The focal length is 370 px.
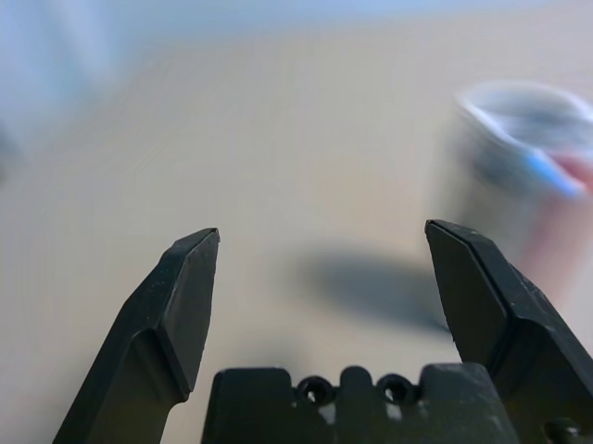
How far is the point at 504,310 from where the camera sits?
7.8cm

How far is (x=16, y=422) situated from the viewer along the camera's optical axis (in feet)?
0.604

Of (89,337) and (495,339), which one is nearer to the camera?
(495,339)

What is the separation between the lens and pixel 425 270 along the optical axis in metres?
0.257

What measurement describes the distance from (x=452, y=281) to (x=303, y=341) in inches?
5.18

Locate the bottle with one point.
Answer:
[527,175]

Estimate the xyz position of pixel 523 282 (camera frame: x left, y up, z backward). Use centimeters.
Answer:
(-5.3, -1.4, -8.5)

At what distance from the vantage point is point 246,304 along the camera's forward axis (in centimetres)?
24.3

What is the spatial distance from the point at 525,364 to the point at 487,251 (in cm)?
2.9

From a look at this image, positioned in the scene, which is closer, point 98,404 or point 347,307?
point 98,404

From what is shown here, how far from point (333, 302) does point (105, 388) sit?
0.186 m

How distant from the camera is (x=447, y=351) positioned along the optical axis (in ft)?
0.668

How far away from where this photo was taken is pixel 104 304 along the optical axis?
0.249 metres

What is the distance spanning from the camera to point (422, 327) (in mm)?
218

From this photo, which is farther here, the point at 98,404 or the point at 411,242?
the point at 411,242

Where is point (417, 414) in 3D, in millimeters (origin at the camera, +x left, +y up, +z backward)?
(-19, -30, -57)

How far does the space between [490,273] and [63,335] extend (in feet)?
0.808

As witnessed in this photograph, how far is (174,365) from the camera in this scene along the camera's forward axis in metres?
0.081
